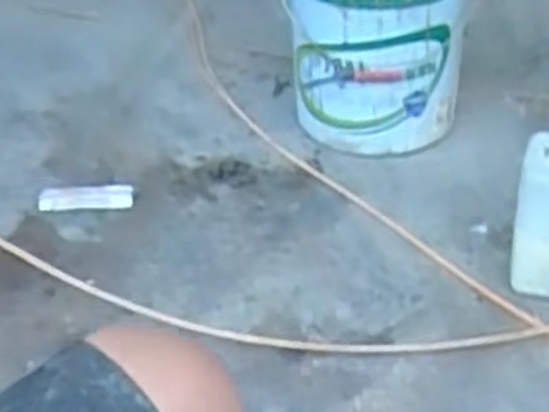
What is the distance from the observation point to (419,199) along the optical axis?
134.7 cm

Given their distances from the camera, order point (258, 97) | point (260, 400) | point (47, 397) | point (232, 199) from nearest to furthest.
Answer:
point (47, 397) → point (260, 400) → point (232, 199) → point (258, 97)

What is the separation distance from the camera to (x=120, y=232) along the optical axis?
4.373 ft

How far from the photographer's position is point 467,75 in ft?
5.10

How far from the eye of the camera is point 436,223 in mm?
1300

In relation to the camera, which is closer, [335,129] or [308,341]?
[308,341]

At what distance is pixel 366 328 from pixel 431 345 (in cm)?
8.7

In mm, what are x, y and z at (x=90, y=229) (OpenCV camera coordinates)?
(-262, 33, 1355)

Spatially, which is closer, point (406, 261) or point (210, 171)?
point (406, 261)

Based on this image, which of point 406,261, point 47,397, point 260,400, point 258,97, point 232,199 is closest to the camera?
point 47,397

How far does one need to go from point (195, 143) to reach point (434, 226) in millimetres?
412

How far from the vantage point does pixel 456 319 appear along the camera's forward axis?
1.15 m

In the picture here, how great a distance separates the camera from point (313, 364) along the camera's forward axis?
110.5cm

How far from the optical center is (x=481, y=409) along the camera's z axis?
1.03m

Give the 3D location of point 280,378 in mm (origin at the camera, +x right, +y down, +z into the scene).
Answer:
(8, 199, 1087)

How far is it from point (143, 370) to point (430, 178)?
982 mm

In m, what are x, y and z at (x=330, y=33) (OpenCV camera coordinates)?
(0.081, -0.250, 1.326)

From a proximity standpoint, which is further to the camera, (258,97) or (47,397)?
(258,97)

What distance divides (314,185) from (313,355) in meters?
0.33

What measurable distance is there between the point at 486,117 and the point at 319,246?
39.8 centimetres

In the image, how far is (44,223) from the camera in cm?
139.3

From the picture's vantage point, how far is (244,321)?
1.20 m

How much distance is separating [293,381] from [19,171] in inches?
26.55
